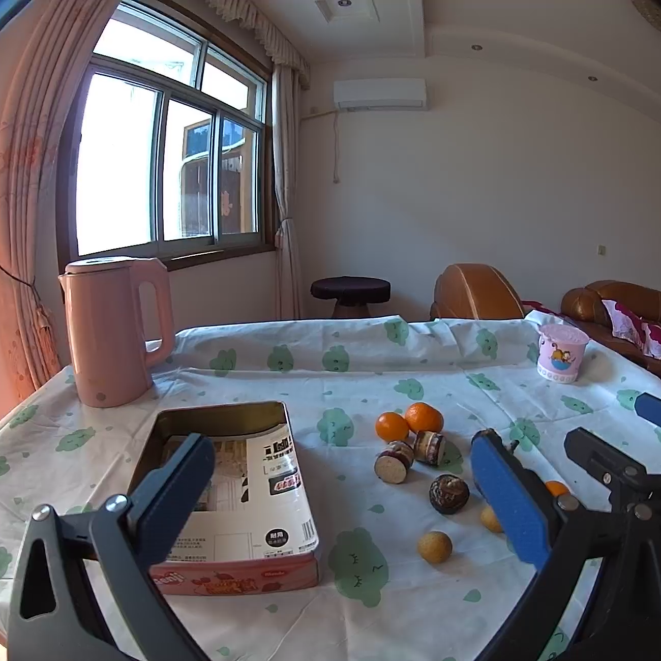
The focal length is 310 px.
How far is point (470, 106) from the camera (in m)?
1.891
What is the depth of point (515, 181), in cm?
204.8
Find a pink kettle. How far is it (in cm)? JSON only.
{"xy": [113, 331], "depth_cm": 36.3}
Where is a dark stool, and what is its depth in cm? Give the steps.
Location: (350, 295)
Edges: (313, 297), (390, 297)
Span in the image = 390 - 313 = 77 px
Actual span ~ 55.1 cm
Depth = focal length * actual span / span in the image = 310 * 55.1 / 77 = 221.8 cm
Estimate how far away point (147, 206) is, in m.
1.206
